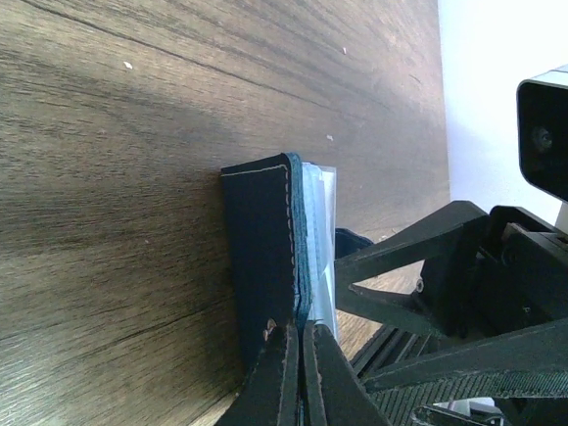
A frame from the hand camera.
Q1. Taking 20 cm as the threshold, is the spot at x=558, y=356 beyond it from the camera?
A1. No.

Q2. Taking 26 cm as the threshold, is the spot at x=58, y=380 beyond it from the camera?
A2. No.

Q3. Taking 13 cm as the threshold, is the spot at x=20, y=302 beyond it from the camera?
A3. No.

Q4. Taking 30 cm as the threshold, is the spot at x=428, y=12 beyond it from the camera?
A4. Yes.

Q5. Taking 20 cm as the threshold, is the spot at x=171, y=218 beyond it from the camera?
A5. No.

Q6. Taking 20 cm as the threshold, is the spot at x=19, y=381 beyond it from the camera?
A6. No.

